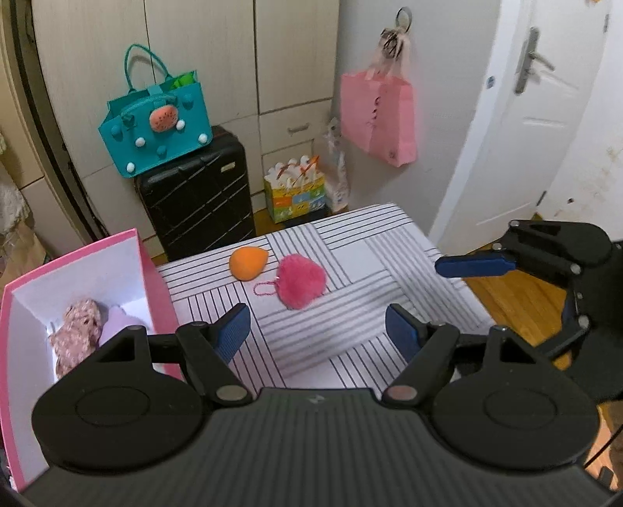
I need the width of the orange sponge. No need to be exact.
Roughly 2 in
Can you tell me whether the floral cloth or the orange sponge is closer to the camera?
The floral cloth
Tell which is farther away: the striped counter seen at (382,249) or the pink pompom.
The striped counter
